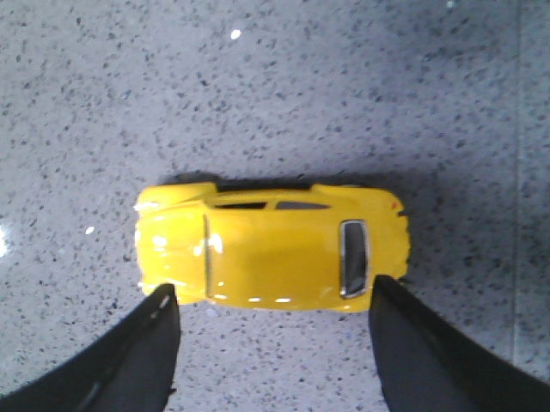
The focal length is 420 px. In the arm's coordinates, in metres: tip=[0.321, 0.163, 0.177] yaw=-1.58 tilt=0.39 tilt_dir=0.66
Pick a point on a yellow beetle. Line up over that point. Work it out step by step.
Yellow beetle: pixel (285, 249)
Going straight down, the gripper lands at: (299, 290)
Offset right in the picture ≈ -0.004 m
Offset up in the picture ≈ 0.013 m
Picture right, in the arm's axes = (cos(yaw), sin(yaw)) = (cos(-1.58), sin(-1.58)) = (-0.009, -1.000)
Picture up, in the arm's axes = (-sin(yaw), cos(yaw)) = (1.000, -0.009)
Move = offset right * picture right + offset up * picture up = -0.004 * (-0.009, -1.000) + 0.013 * (1.000, -0.009) = (0.013, 0.004) m
Goal = tip + move = (0.321, 0.163) + (0.013, 0.004) = (0.334, 0.167) m
Distance to move = sqrt(0.013^2 + 0.004^2) = 0.014 m
Lined up before moving (within 0.02 m)? 0.014 < 0.02, so yes
